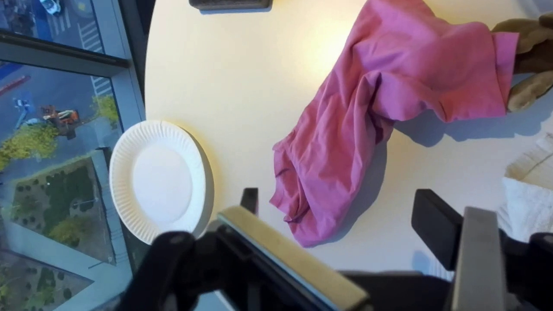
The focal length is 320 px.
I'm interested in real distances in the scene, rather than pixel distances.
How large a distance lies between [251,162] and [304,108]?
121 millimetres

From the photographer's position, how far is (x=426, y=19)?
1.081 feet

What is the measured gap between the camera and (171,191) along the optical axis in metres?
0.565

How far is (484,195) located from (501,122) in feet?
0.284

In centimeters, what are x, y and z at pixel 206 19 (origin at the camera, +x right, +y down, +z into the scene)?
(-11.3, -21.9, 50.6)

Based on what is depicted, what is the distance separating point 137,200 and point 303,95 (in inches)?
14.84

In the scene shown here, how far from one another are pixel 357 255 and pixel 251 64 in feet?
1.056

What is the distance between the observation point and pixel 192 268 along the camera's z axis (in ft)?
0.348

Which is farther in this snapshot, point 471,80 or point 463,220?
point 471,80

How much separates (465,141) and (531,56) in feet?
0.349

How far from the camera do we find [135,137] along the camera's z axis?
22.17 inches

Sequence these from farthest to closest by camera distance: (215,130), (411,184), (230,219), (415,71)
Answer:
(215,130) > (411,184) > (415,71) > (230,219)

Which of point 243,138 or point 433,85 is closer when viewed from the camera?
point 433,85

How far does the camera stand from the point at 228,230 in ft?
0.365

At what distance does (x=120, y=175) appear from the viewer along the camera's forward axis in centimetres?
59.6

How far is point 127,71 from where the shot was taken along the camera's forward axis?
73.71 inches

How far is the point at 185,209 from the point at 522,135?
0.491 metres

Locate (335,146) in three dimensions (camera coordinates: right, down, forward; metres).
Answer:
(0.073, -0.013, 0.398)

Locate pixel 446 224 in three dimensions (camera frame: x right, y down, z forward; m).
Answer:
(0.074, 0.030, 0.139)

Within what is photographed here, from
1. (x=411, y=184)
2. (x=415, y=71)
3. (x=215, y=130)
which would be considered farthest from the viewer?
(x=215, y=130)

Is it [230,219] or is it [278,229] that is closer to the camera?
[230,219]

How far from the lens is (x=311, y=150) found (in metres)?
0.414

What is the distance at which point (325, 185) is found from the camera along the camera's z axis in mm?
396
